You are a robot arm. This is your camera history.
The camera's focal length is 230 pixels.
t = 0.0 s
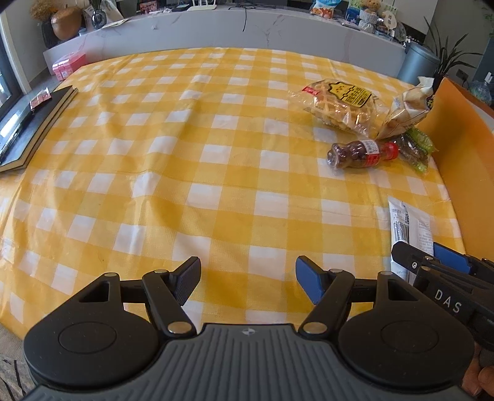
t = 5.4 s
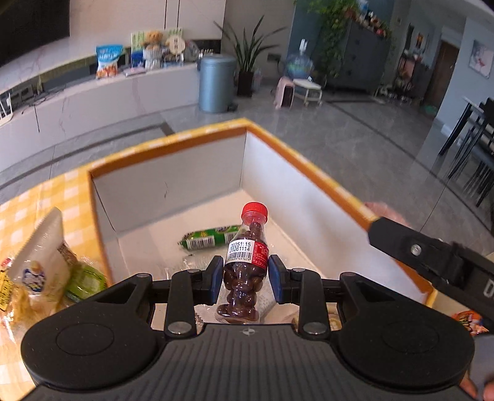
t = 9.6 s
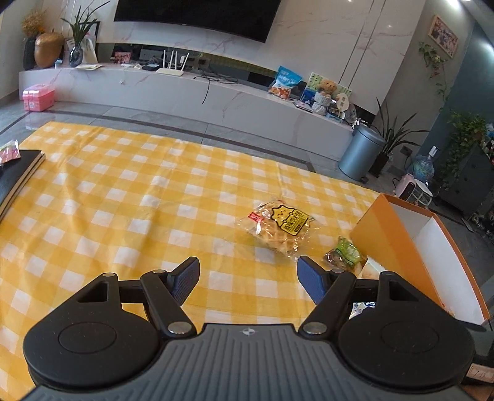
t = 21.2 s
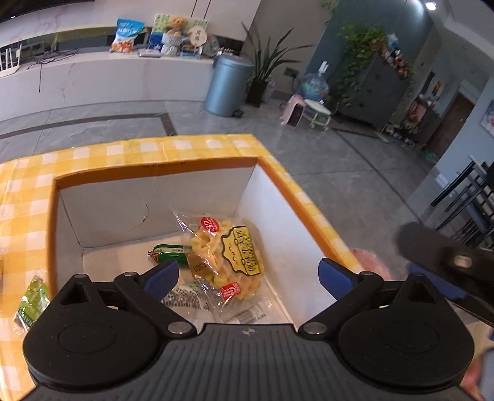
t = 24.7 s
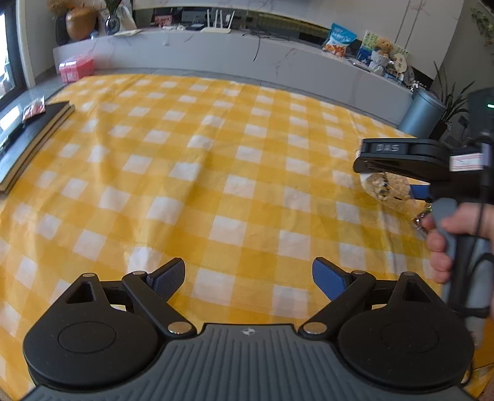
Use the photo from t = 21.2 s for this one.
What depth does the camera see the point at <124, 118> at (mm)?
1097 mm

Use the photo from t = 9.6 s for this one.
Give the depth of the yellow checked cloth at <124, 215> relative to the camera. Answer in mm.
308 mm

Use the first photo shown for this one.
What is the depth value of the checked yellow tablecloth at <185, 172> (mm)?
229 mm

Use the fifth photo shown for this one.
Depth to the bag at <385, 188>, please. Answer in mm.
215 mm

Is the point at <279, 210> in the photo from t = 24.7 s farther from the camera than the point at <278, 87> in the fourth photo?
no

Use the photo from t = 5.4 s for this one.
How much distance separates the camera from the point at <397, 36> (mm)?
2372 mm

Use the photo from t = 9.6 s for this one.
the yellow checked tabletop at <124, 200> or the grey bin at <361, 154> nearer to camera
the yellow checked tabletop

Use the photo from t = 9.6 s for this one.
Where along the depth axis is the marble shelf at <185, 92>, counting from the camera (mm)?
1440 mm

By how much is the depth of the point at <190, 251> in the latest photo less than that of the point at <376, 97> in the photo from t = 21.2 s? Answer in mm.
2025 mm

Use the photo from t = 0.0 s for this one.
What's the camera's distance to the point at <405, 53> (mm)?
1111 mm

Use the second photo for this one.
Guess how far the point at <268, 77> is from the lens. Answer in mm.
2032 mm

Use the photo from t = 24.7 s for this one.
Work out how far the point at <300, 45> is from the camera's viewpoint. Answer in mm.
1264 mm

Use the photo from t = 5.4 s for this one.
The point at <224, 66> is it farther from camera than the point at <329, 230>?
yes

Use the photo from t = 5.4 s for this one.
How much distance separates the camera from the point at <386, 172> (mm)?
1259 mm

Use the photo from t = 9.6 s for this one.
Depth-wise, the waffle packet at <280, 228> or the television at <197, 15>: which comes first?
the waffle packet

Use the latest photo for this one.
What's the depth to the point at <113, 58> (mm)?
1363 mm

